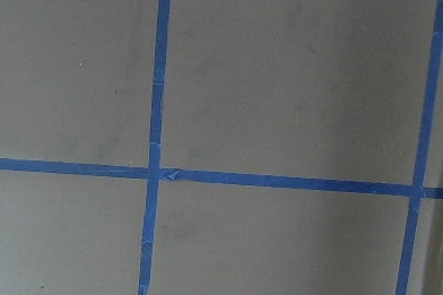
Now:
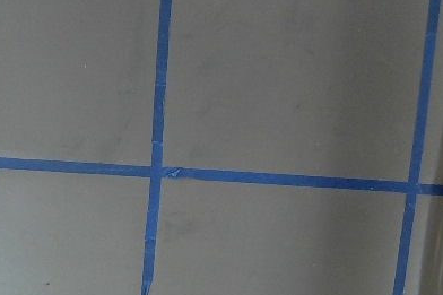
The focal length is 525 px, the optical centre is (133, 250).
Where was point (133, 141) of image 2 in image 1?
[130, 142]
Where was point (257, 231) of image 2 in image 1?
[256, 234]
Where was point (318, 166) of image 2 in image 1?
[319, 169]
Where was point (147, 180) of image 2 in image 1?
[144, 181]
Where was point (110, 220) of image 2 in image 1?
[106, 223]
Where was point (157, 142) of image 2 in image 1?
[155, 143]
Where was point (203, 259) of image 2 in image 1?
[201, 263]
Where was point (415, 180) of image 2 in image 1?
[419, 183]
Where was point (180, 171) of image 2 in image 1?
[178, 172]
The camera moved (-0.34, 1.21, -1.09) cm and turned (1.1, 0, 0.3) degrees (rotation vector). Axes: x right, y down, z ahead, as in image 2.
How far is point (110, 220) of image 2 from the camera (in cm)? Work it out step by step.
Match in image 1: (106, 223)
Lens distortion: small
Without the rotation = (106, 223) rotated by (-1.1, 0, -0.3) degrees = (106, 233)
Shift in y = 233 − 220 = 13 px
Pixels from centre = 233 − 250 = -17 px
Depth = (focal length × move down − pixels from centre × move ahead) / shift = (525 × 1.21 − (-17) × (-1.09)) / 13 = (635.25 − 18.53) / 13 = 616.72 / 13 = 47.4 cm
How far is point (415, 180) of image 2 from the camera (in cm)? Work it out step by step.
Match in image 1: (419, 183)
Lens distortion: small
Without the rotation = (419, 183) rotated by (-1.1, 0, -0.3) degrees = (418, 192)
Shift in y = 192 − 180 = 12 px
Pixels from centre = 192 − 250 = -58 px
Depth = (focal length × move down − pixels from centre × move ahead) / shift = (525 × 1.21 − (-58) × (-1.09)) / 12 = (635.25 − 63.22) / 12 = 572.03 / 12 = 47.7 cm
